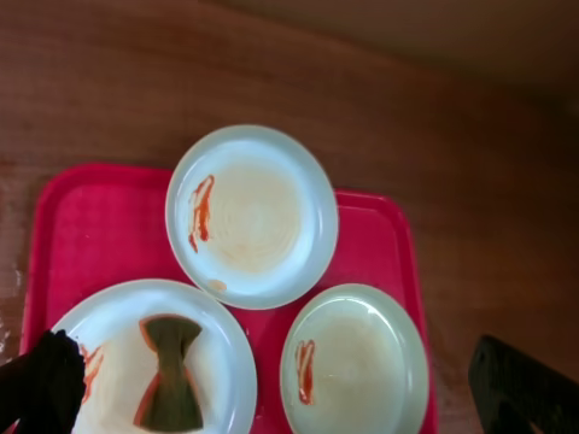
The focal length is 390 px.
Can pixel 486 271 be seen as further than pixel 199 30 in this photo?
Yes

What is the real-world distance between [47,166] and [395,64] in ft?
1.603

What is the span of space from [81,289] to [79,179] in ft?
0.324

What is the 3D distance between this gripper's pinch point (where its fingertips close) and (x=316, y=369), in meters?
0.334

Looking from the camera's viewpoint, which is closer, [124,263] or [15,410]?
[15,410]

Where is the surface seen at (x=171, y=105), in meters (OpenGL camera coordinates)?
(-0.125, 0.119, -0.413)

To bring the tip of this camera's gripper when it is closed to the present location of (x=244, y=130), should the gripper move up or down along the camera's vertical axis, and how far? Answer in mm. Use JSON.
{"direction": "up", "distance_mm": 121}

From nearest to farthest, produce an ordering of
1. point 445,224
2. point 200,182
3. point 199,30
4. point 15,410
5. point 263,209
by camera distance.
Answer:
point 15,410 → point 200,182 → point 263,209 → point 199,30 → point 445,224

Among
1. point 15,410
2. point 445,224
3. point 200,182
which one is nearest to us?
point 15,410

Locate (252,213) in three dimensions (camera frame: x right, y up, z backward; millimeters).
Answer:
(-38, 3, -407)

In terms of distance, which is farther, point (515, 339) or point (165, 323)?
point (515, 339)

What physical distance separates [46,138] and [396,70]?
47.7cm

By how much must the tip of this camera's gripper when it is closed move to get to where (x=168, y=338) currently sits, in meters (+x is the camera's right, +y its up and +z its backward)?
(-0.102, -0.073, -0.245)

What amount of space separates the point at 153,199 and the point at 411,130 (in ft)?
1.248

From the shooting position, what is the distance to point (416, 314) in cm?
47.1

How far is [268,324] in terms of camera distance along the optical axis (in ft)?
1.299

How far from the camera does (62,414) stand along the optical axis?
8.5 centimetres

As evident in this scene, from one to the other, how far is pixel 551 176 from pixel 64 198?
761 mm

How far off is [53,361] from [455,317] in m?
0.514

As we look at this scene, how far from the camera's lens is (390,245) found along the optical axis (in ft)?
1.615

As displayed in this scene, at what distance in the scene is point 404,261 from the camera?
489 mm

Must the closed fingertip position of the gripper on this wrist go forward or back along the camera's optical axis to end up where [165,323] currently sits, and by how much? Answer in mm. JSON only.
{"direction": "forward", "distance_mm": 250}

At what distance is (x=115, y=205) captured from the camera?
35.8 centimetres

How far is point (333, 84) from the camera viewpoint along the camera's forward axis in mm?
526

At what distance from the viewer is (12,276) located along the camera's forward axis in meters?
0.309

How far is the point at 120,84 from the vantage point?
39.3cm

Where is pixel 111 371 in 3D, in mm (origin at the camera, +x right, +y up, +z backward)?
(-149, -130, -320)
